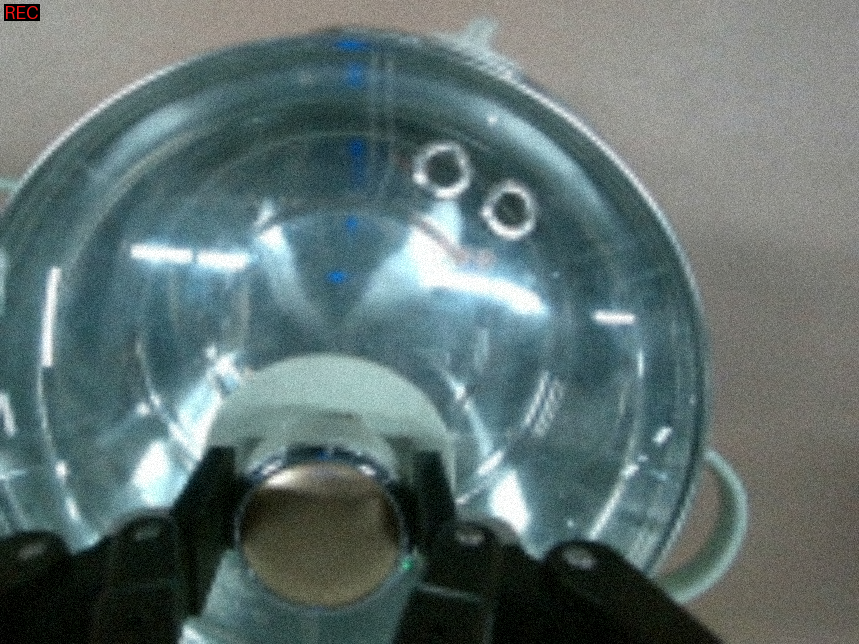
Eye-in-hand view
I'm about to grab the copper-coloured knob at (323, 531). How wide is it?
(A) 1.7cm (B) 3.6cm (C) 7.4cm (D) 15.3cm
B
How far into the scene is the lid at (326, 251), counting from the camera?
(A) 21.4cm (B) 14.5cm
A
